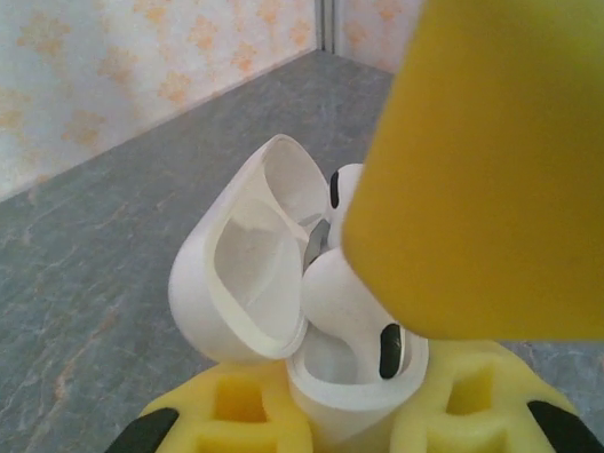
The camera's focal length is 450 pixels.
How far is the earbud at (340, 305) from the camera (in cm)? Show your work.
Real span ~ 1.9 cm
Endpoints: (310, 265), (393, 375)
Span in the image = sqrt((393 - 310)**2 + (375 - 265)**2) = 138 px
Distance from the camera = focal length * real span / span in the image = 450 * 1.9 / 138 = 6.2 cm
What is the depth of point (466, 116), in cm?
3.5
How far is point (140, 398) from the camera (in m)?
0.351
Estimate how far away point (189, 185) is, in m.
0.555
